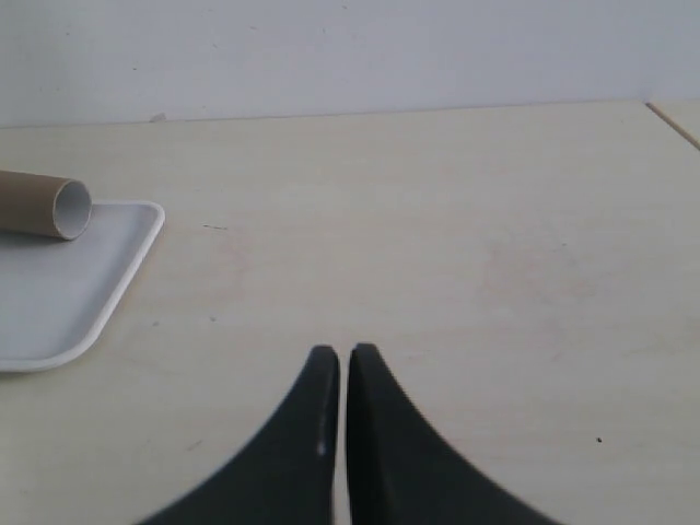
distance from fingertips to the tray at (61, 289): 14.4 inches
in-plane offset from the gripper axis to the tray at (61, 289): left by 8.4 inches, down by 4.2 inches
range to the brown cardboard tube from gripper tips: 16.2 inches
